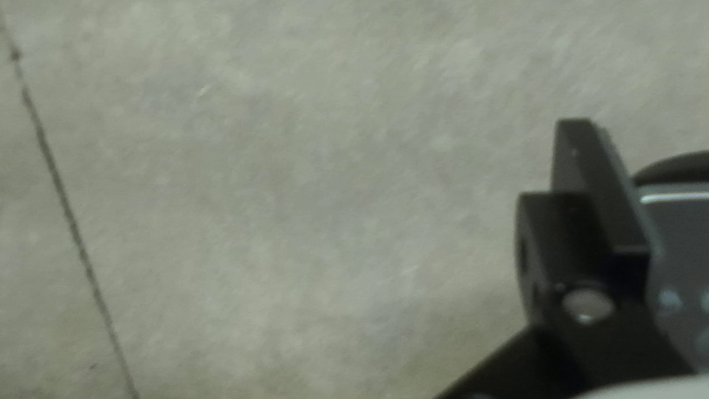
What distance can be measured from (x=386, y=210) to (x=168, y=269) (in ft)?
0.278

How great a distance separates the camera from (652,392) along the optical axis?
8.0cm

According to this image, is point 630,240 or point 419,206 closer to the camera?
point 630,240

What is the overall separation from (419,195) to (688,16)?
11.2 centimetres

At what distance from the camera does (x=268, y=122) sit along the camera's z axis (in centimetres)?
32.9

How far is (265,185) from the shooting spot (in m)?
0.340

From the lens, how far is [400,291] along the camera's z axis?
35.8cm

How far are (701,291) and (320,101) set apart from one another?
0.185 m

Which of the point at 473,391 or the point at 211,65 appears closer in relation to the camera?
the point at 473,391

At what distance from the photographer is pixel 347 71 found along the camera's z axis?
321 millimetres

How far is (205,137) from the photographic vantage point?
13.08 inches

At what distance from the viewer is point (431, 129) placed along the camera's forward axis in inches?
12.96

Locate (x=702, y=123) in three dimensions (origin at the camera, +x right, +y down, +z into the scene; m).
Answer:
(0.124, -0.027, 0.326)

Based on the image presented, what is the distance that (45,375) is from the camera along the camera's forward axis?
1.236ft

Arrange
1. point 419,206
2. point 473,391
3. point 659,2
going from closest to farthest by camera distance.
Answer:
1. point 473,391
2. point 659,2
3. point 419,206

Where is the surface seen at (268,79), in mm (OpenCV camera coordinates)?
(-29, -41, 322)

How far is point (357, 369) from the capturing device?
0.373 meters

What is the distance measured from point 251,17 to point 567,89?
111 millimetres

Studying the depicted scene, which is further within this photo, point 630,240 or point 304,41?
point 304,41

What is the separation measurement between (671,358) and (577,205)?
0.040 meters

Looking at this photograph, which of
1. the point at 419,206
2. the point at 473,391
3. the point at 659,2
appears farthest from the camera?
the point at 419,206

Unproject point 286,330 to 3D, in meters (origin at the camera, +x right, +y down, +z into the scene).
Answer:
(-0.026, 0.050, 0.366)

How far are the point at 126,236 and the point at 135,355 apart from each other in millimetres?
52
